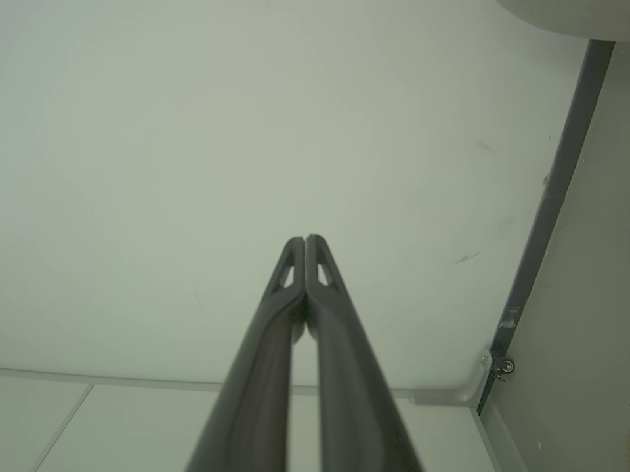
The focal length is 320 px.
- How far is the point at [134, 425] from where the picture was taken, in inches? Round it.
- Somewhere near 35 in.
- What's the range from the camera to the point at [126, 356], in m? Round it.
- Roughly 0.99 m.
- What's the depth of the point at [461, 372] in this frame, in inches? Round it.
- 41 in or so.
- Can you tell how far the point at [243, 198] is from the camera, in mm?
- Its depth is about 761 mm.
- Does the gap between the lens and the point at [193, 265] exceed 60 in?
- no
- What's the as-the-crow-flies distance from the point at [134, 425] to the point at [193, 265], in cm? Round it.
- Just about 53 cm.
